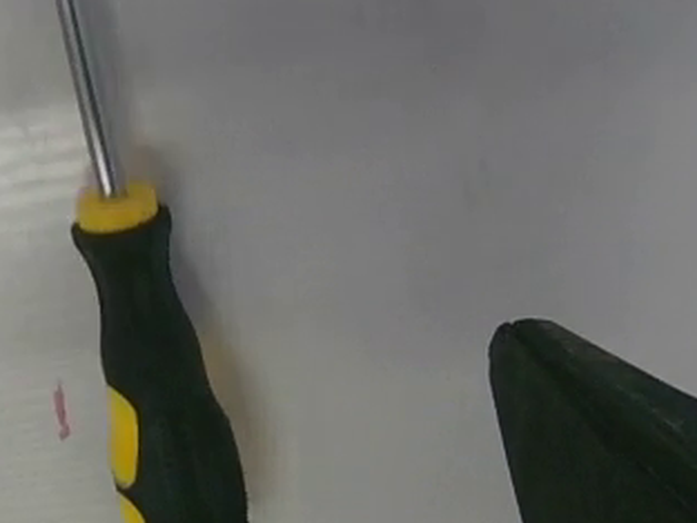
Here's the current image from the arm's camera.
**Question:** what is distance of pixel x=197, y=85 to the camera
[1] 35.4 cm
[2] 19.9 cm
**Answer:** 2

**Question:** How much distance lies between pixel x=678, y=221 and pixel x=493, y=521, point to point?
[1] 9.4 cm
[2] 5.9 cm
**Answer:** 1

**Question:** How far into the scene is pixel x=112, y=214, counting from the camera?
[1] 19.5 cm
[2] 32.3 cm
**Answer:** 1

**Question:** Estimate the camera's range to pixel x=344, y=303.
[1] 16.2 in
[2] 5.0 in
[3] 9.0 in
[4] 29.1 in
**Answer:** 3

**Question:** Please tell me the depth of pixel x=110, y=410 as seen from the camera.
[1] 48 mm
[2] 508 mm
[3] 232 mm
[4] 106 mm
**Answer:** 3

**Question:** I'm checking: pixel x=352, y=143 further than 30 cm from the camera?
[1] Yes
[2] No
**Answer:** 2

